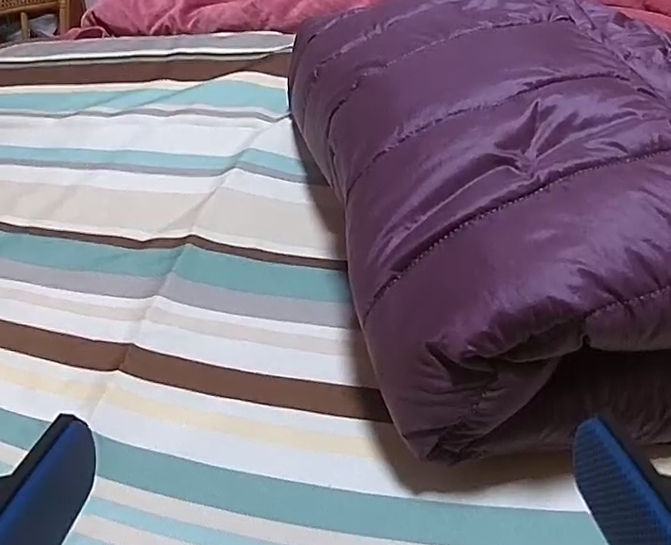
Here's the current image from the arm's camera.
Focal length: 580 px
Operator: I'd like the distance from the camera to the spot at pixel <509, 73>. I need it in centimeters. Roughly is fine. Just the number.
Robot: 24
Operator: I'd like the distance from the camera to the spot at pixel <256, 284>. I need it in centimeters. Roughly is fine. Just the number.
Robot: 29
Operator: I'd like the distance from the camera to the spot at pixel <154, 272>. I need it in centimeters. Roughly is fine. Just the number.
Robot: 30
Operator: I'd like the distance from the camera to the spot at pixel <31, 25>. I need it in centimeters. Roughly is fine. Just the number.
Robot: 131
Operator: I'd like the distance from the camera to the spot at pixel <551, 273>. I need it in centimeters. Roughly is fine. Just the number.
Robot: 17
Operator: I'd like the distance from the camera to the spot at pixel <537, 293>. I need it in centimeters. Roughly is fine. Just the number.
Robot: 16
